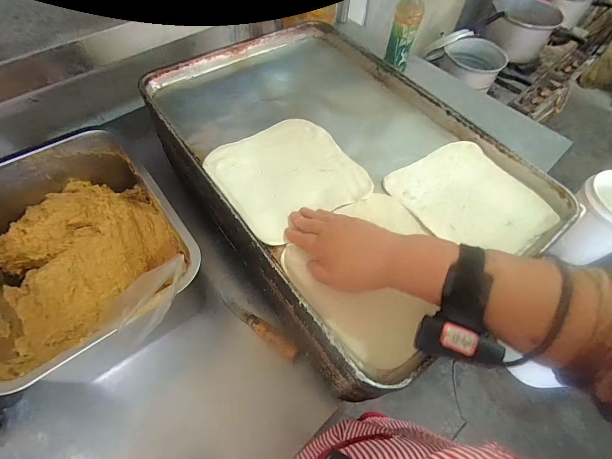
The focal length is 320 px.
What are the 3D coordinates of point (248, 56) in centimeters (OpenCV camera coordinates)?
(-11.3, -34.1, 62.2)

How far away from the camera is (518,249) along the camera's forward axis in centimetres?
41.6

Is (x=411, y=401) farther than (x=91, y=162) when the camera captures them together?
Yes

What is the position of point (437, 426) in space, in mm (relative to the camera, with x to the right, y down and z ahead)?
(473, 707, 1135)

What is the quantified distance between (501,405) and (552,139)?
3.076 feet

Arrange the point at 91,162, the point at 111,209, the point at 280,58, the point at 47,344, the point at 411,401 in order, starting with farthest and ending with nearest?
1. the point at 411,401
2. the point at 280,58
3. the point at 91,162
4. the point at 111,209
5. the point at 47,344

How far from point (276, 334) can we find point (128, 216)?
1.009ft

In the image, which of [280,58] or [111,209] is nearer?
[111,209]

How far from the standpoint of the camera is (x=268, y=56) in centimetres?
63.2

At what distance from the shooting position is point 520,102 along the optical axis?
1673 millimetres

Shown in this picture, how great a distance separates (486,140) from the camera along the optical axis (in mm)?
499

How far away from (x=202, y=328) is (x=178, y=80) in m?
0.440

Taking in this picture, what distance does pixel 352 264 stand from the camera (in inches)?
12.68

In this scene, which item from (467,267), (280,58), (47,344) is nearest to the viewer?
(467,267)

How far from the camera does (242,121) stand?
1.755 feet

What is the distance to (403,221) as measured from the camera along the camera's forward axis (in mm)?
422

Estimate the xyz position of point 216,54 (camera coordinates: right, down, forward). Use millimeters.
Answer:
(-166, -325, 586)

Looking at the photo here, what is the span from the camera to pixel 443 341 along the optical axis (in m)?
0.281

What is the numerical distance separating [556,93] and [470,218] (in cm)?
190.8

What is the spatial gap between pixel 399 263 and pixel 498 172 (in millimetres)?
303

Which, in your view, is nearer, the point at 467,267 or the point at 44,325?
the point at 467,267

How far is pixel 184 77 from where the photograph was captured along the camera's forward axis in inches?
22.68

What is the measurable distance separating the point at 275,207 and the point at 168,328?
0.275 m
